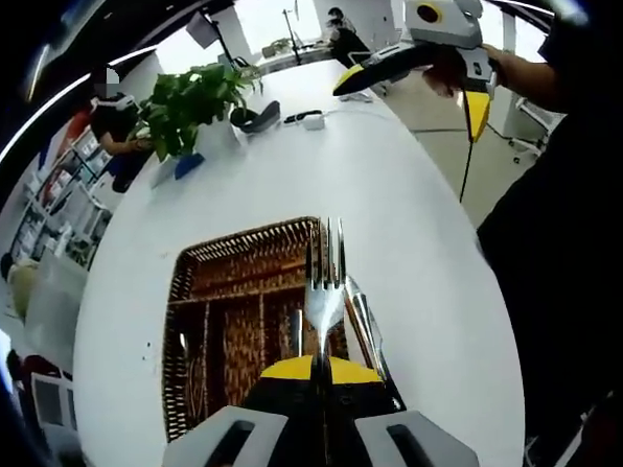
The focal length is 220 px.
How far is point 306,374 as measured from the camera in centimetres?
8.3

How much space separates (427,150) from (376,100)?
1089mm

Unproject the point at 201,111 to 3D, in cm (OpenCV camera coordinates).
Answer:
(-28.8, -32.1, 45.8)

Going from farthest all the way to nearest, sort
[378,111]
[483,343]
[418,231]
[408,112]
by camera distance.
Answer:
1. [408,112]
2. [378,111]
3. [418,231]
4. [483,343]

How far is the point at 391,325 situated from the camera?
0.237m

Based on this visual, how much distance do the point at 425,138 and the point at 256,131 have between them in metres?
1.520

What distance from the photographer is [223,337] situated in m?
0.262

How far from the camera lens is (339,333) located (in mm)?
200

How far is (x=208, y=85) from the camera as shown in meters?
0.406

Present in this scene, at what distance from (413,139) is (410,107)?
6.670ft

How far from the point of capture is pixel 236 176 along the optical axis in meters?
0.504

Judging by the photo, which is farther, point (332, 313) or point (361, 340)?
point (361, 340)

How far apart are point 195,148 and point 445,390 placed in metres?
0.788

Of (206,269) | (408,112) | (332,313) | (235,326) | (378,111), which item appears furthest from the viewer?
(408,112)

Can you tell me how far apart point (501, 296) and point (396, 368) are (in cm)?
17.7

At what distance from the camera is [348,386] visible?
7.2cm

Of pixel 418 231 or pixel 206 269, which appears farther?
pixel 206 269

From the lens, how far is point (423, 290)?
249mm

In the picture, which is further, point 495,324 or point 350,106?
point 350,106

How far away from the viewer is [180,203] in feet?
1.694

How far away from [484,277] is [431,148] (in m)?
1.571

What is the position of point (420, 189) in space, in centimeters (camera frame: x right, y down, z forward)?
(18.8, -7.9, 34.6)

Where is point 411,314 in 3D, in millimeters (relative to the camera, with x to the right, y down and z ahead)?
(122, 99, 237)
